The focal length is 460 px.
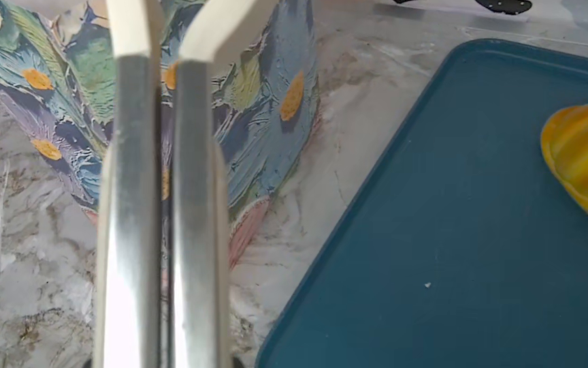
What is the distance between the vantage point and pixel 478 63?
48.7 centimetres

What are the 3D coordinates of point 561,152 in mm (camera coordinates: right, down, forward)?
(181, -26, 396)

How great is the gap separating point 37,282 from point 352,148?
1.039 feet

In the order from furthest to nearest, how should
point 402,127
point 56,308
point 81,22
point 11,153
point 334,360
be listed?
point 11,153 → point 402,127 → point 56,308 → point 334,360 → point 81,22

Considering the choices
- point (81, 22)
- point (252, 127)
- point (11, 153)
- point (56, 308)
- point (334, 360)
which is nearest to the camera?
point (81, 22)

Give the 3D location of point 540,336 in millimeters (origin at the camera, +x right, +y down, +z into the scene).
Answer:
(144, 85, 356)

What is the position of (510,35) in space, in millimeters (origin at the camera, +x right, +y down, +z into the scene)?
(206, -144, 523)

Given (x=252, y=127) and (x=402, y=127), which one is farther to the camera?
(x=402, y=127)

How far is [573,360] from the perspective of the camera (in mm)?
348

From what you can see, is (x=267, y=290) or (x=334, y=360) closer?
(x=334, y=360)

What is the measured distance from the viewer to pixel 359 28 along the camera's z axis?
1.773 feet

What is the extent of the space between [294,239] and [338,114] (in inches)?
5.29

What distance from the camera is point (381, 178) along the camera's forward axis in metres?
0.426

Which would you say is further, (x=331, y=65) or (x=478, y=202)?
(x=331, y=65)

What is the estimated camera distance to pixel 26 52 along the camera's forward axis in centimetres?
21.1

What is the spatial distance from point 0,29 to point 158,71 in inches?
7.19

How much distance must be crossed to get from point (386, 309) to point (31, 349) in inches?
11.30

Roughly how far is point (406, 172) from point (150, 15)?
36.2cm

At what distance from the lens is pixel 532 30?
0.528 m

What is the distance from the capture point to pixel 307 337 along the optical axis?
361mm

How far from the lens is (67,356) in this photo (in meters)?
0.363

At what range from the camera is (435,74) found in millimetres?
472

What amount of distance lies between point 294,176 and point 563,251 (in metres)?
0.191
